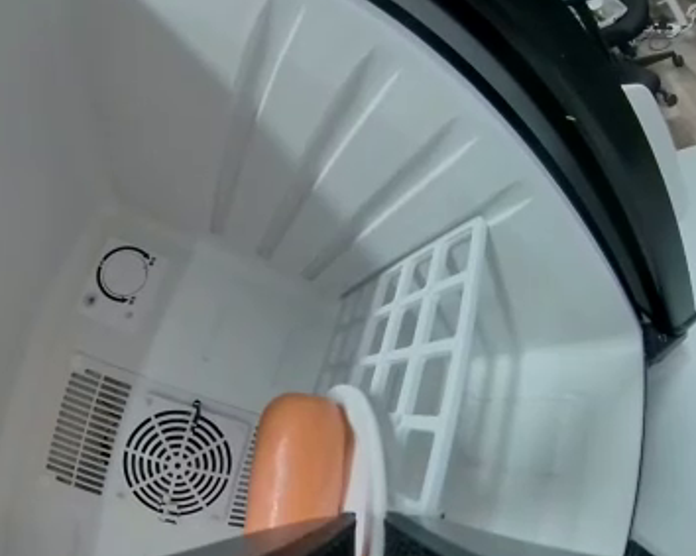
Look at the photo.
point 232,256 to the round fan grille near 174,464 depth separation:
7.8 cm
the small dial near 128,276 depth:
21.1 cm
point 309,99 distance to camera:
12.8 cm
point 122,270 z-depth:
21.0 cm
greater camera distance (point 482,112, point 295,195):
Point 295,195
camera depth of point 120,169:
18.6 cm
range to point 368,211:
17.6 cm
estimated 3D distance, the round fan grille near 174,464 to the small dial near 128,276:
14.8 cm
